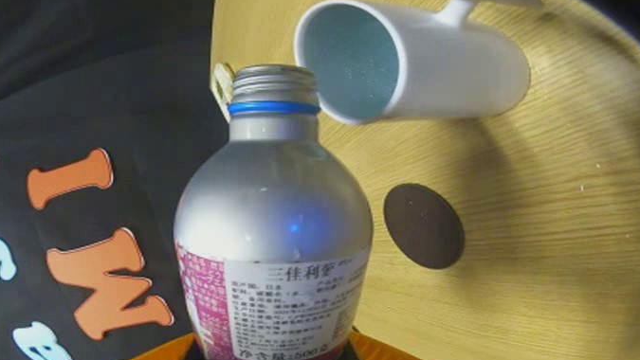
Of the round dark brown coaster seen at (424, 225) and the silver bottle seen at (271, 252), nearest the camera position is the silver bottle.
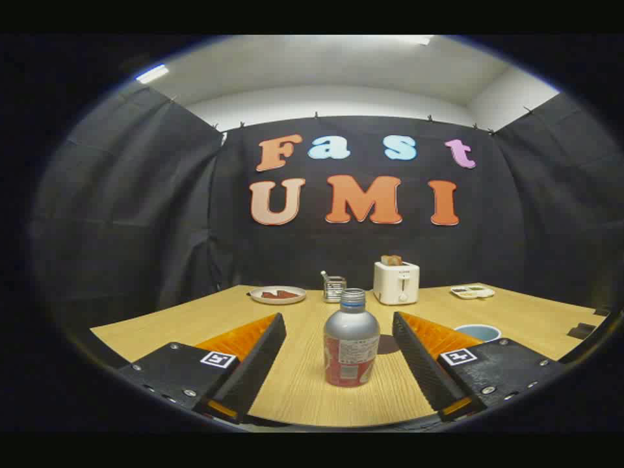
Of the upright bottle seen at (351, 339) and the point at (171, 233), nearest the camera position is the upright bottle seen at (351, 339).
